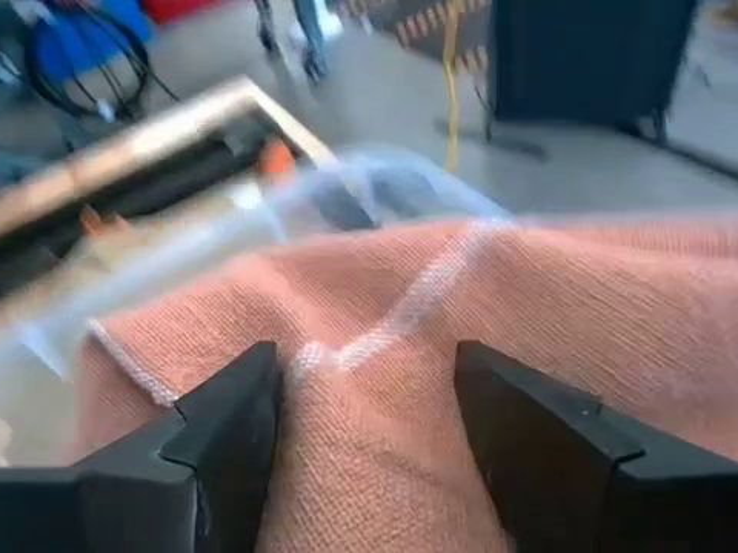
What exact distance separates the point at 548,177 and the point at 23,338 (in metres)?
1.62

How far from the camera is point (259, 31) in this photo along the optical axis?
2873 mm

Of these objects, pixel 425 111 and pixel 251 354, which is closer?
pixel 251 354

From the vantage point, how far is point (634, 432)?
2.77 inches

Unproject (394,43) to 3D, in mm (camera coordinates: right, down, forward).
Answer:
(125, -1188, 2556)

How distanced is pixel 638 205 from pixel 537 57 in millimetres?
565

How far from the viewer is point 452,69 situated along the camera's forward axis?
2.25 metres

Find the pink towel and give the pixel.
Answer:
[521, 338]

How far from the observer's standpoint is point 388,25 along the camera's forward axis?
270.7 centimetres

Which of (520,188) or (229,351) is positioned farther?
(520,188)

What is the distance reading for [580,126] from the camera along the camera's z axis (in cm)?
181.9

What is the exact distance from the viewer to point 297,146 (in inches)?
17.24

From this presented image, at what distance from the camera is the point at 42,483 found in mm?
33

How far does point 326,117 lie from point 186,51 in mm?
1381

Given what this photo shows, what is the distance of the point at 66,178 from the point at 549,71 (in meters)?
1.58

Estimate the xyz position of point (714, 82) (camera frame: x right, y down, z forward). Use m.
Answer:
(1.226, -0.694, 1.877)

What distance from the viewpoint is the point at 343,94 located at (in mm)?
2304

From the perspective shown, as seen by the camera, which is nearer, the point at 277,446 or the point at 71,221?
the point at 277,446
